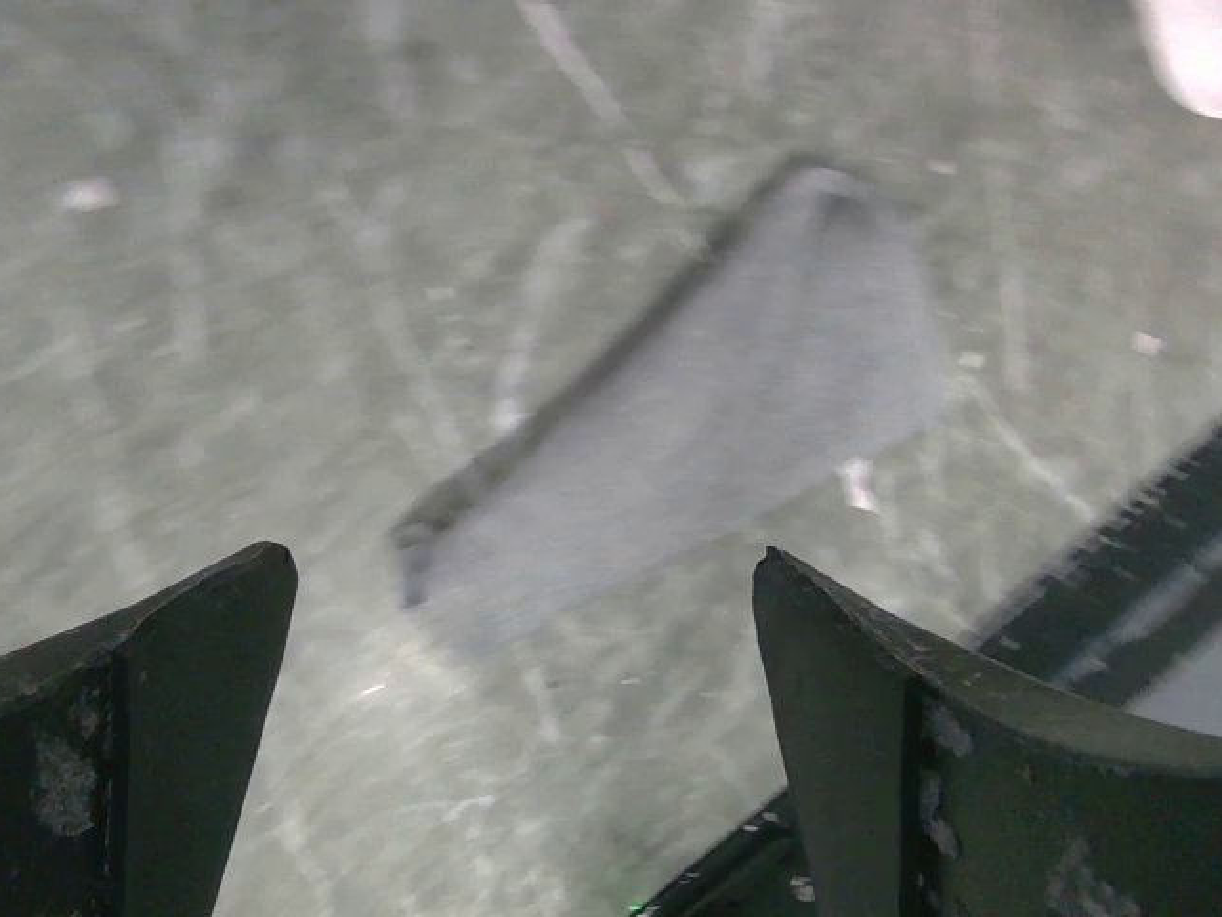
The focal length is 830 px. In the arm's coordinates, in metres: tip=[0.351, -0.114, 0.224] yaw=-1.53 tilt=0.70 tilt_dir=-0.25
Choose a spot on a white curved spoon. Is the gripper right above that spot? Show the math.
White curved spoon: at (1221, 42)
Going straight down, the gripper lands at: (424, 398)
Gap right in the image ≈ 0.294 m
Gap up in the image ≈ 0.139 m
Image right, in the arm's axes = (cos(yaw), sin(yaw)) = (cos(-1.53), sin(-1.53)) = (0.041, -0.999)
Image up, in the arm's axes = (-sin(yaw), cos(yaw)) = (0.999, 0.041)
Move = gap right · image right + gap up · image up = 0.294 · (0.041, -0.999) + 0.139 · (0.999, 0.041) = (0.151, -0.288) m
New position = tip + move = (0.351, -0.114) + (0.151, -0.288) = (0.502, -0.402) m
Distance to move = √(0.151² + (-0.288)²) = 0.325 m
Lined up (within 0.02 m)? 0.325 ≥ 0.02, so no
